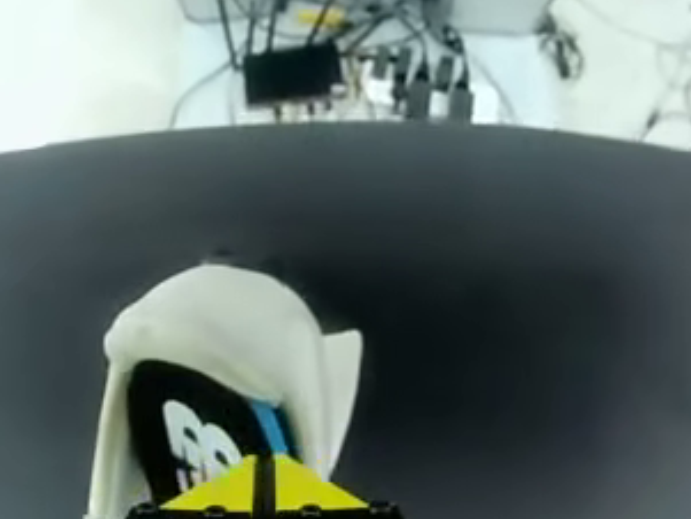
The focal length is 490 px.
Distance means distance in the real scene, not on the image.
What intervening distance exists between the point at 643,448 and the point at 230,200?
0.26 metres

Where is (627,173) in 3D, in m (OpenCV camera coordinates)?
(0.163, -0.049, 0.241)

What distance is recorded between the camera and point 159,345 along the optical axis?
124 millimetres

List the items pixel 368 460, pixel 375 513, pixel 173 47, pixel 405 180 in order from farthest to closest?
pixel 173 47 → pixel 405 180 → pixel 368 460 → pixel 375 513

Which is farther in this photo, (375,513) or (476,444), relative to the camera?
(476,444)

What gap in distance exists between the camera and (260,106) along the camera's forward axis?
3.050ft

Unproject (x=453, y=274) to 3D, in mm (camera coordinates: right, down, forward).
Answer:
(52, 7, 230)

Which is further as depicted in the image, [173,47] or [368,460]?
[173,47]

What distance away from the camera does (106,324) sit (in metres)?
0.22

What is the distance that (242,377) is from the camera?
0.399 ft

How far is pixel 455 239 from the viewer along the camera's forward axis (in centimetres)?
23.3

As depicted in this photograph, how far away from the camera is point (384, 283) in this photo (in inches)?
9.01

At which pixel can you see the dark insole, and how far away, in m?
(198, 435), 0.129 m

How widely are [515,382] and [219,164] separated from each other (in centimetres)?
18.3

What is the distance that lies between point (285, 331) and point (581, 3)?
1434mm

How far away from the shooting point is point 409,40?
93.6 centimetres

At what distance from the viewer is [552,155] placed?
241 mm

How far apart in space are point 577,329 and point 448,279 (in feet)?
0.24
